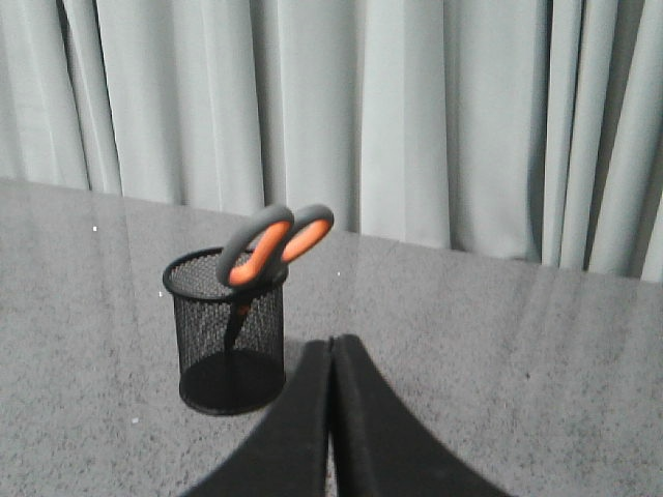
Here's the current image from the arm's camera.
closest to cam between the point at <173, 367> and the point at <21, 30>?
[1] the point at <21, 30>
[2] the point at <173, 367>
Answer:
2
Which one's further back, the point at <71, 391> or the point at <238, 68>?
[1] the point at <238, 68>
[2] the point at <71, 391>
Answer:
1
What's the depth to the point at <515, 319>?
[1] 0.785 meters
[2] 0.507 meters
Answer:
2
Find the depth of the point at <536, 205>.
[1] 0.650 meters
[2] 0.226 meters
[3] 0.383 meters
[4] 1.104 meters
Answer:
1
For this image, determine the depth of the point at <624, 261>.
[1] 0.631 meters
[2] 1.125 meters
[3] 0.199 meters
[4] 0.354 meters
Answer:
1
How far would I have to move to get from the point at <21, 30> to the point at <515, 319> in a straight line?
[1] 0.432 meters
[2] 0.859 meters
[3] 0.217 meters
Answer:
2
